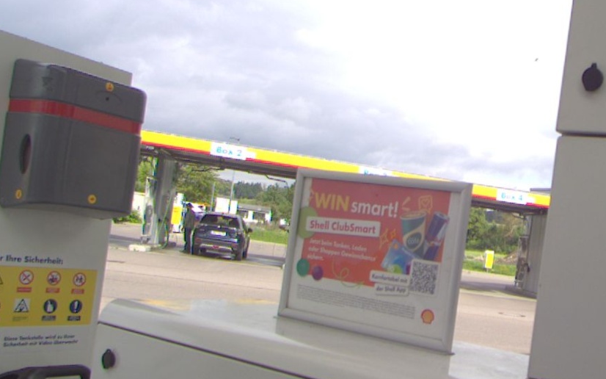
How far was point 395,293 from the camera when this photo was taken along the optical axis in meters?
21.7

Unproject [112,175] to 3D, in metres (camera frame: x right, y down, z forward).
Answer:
(-0.51, -0.03, 2.20)

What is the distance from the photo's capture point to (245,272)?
22187mm

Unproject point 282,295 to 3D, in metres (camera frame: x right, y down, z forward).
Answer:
(-0.44, 2.36, 17.05)

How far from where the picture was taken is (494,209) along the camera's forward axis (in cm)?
3103

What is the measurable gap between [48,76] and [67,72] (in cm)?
15

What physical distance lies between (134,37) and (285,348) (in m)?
7.26

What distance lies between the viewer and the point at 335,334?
12240 mm

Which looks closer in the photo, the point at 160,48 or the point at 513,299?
the point at 160,48

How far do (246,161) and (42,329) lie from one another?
1941cm

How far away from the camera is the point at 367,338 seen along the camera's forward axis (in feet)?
40.1

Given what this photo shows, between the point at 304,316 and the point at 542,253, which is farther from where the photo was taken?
the point at 542,253

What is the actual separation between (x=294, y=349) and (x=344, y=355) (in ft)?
2.04

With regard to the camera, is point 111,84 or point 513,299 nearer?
point 111,84

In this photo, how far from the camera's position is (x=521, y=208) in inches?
1090

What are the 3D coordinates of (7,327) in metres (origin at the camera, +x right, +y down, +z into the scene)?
(-3.13, 1.48, 8.73)

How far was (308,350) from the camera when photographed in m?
9.07

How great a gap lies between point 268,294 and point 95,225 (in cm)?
1486

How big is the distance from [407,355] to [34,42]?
370 inches

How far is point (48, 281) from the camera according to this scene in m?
15.0

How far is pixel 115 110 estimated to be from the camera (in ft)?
7.28

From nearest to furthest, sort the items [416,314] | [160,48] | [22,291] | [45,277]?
[160,48]
[22,291]
[45,277]
[416,314]

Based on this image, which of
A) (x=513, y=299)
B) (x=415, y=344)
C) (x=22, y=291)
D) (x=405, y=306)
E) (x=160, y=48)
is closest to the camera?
(x=160, y=48)
